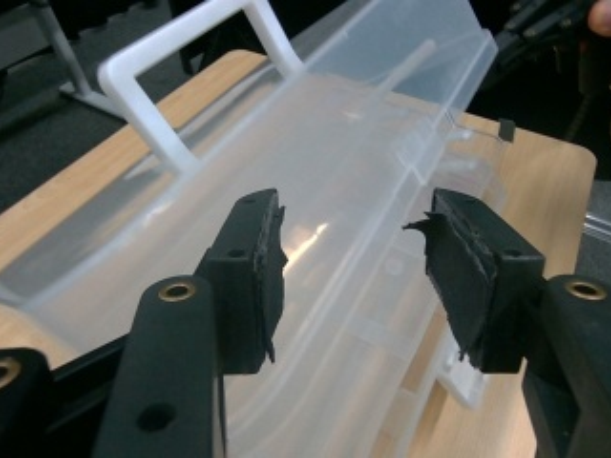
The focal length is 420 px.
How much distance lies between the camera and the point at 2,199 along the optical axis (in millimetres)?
1462

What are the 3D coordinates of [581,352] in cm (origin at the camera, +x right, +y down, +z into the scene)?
(3.9, 1.8, 5.7)

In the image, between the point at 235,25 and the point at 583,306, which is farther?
the point at 235,25

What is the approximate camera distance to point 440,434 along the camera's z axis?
1.063 feet

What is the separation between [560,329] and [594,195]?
158.0cm

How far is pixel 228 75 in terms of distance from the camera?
0.69 meters

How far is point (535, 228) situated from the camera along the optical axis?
0.45 meters

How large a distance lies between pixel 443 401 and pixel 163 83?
195.4 cm

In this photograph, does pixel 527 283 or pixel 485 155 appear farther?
pixel 485 155

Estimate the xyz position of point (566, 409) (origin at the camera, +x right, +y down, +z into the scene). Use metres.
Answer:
(0.043, 0.030, 0.065)

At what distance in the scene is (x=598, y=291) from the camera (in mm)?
69

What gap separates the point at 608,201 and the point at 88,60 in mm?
2308

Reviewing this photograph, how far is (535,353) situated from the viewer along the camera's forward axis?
7.4 cm

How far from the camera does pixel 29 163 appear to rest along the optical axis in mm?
1584

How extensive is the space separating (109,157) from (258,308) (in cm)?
55.1

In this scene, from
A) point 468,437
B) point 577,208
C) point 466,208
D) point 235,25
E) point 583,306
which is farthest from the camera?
point 235,25

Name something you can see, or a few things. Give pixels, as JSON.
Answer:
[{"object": "lid", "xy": [321, 144]}]

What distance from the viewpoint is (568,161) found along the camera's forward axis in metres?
0.52
